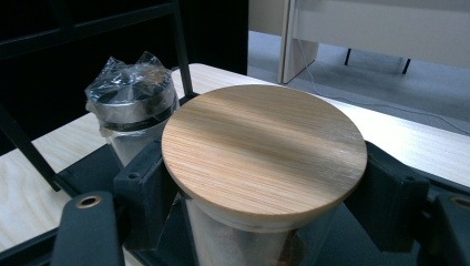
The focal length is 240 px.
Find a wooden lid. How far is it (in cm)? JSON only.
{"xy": [265, 152], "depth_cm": 6.1}
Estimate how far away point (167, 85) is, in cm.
16.0
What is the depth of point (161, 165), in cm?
6.7
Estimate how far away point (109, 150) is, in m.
0.270
